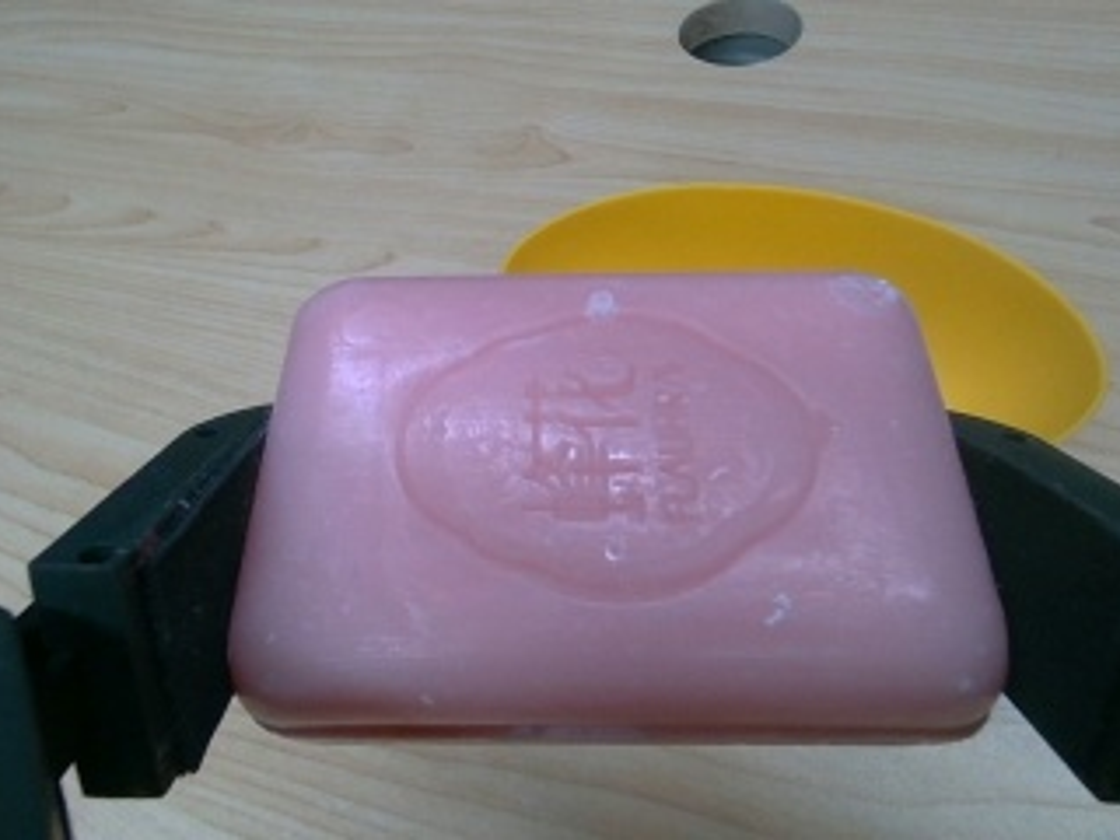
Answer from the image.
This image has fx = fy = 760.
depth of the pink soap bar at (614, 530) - 73 mm
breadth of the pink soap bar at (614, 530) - 48 mm
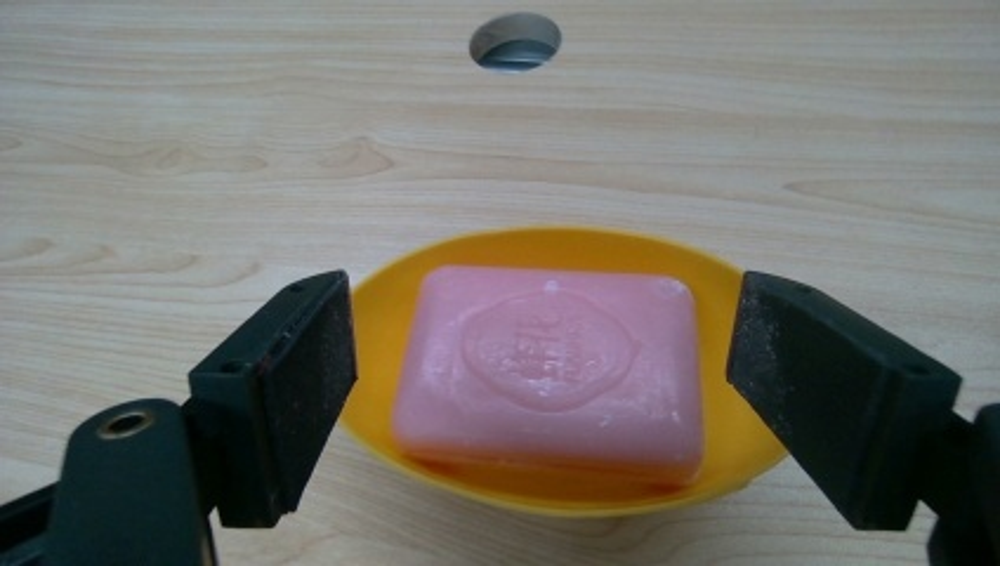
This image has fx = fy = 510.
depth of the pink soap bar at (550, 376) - 127 mm
